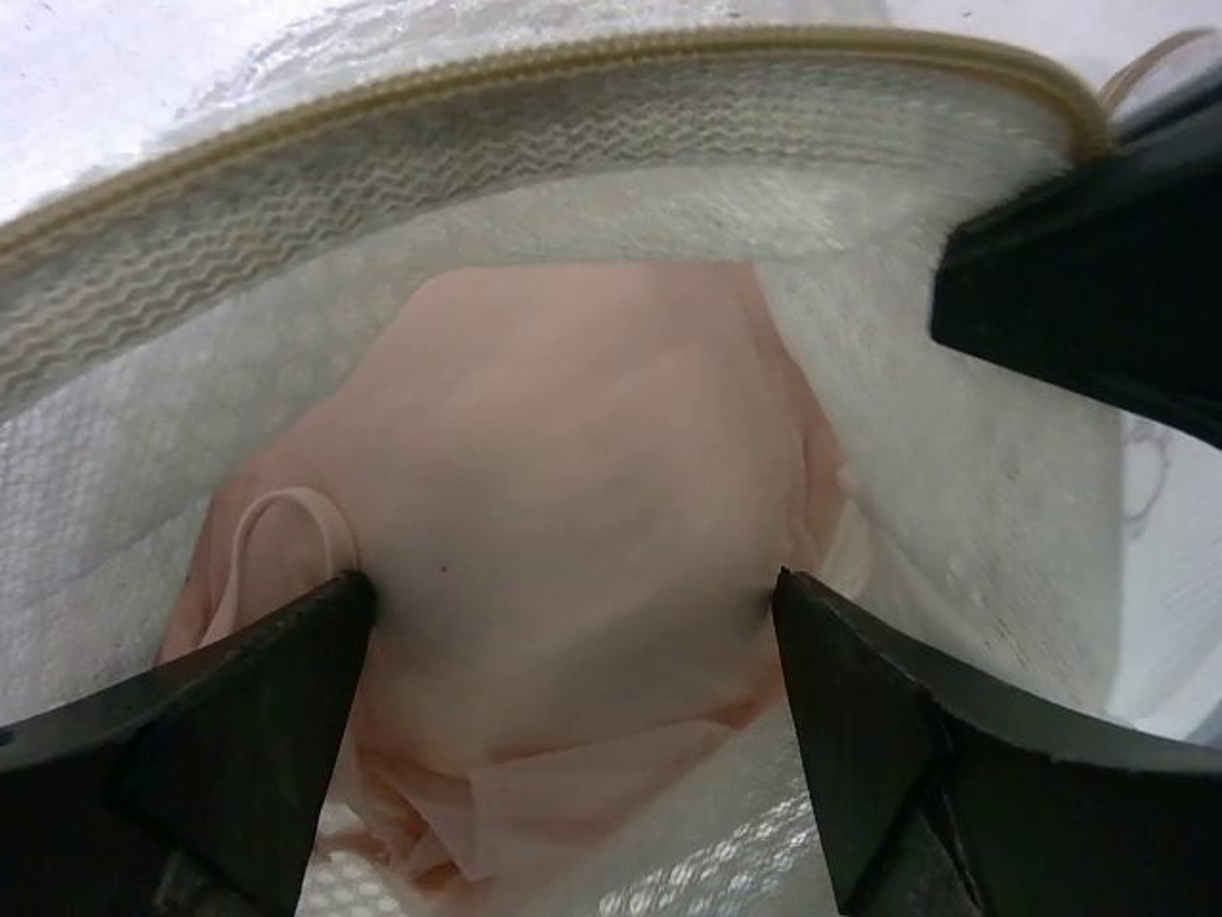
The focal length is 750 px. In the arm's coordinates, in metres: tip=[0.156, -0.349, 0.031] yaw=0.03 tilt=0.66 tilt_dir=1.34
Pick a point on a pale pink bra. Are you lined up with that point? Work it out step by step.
Pale pink bra: pixel (573, 497)
Going straight down, the gripper lands at: (582, 587)
Offset right in the image ≈ -0.002 m
Offset up in the image ≈ 0.019 m
Image right, in the arm's axes = (cos(yaw), sin(yaw)) = (cos(0.03), sin(0.03)) = (1.000, 0.030)
Image up, in the arm's axes = (-sin(yaw), cos(yaw)) = (-0.030, 1.000)
Move = offset right * image right + offset up * image up = -0.002 * (1.000, 0.030) + 0.019 * (-0.030, 1.000) = (-0.003, 0.019) m
New position = tip + move = (0.156, -0.349) + (-0.003, 0.019) = (0.153, -0.330) m
Length of the move = sqrt((-0.003)^2 + 0.019^2) = 0.019 m
Lined up (within 0.02 m)? 0.019 < 0.02, so yes
